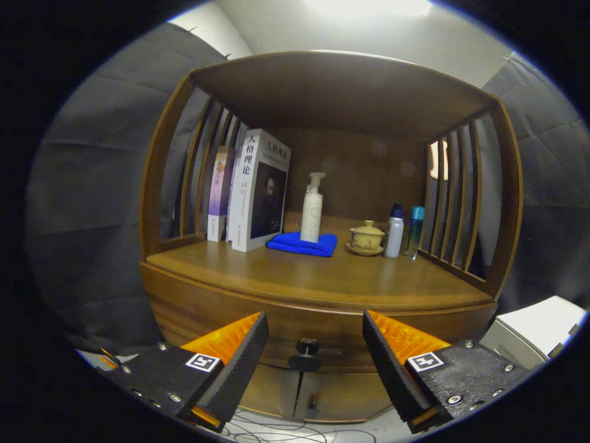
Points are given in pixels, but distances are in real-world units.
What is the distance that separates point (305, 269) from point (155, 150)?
12.44 inches

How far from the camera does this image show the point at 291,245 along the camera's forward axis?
41.0 centimetres

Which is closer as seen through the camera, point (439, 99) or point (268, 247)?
point (439, 99)

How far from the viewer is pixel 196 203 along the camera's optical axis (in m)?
0.379

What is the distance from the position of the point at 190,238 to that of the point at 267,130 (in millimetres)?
416

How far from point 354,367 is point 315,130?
625 mm

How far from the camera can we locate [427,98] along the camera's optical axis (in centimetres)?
23.2

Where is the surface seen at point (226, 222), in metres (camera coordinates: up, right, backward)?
(-0.001, -0.154, -0.434)

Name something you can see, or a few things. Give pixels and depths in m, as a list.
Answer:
- pump bottle [312,209]: 0.441 m
- wooden cabinet [174,307]: 0.228 m
- blue cloth [303,245]: 0.406 m
- counter [321,280]: 0.266 m
- lidded cup [367,237]: 0.400 m

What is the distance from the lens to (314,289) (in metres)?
0.233

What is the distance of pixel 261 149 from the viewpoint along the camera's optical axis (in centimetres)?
35.9

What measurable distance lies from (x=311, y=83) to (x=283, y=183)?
275 millimetres

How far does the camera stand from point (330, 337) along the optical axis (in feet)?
0.623

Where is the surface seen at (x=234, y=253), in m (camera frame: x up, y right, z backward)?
(-0.066, -0.111, -0.352)

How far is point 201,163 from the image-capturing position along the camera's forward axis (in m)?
0.368

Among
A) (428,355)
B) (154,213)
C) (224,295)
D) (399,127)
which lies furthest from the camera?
(399,127)

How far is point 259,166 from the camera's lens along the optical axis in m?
0.366

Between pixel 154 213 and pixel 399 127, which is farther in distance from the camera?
pixel 399 127
